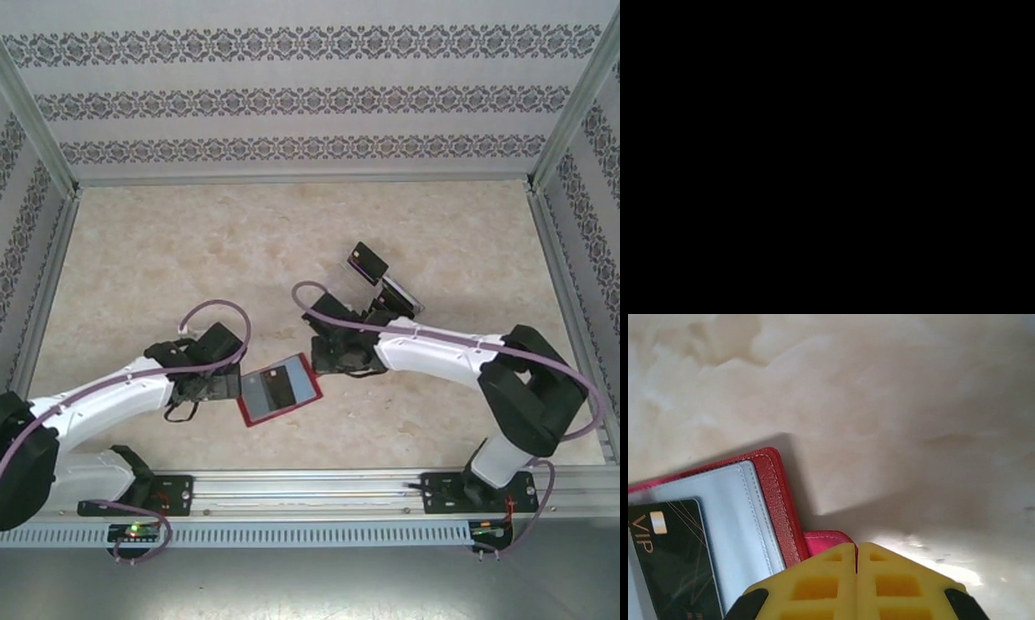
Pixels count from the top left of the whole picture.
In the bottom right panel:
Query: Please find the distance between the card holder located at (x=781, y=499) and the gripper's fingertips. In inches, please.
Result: Around 2 in to the card holder located at (x=781, y=499).
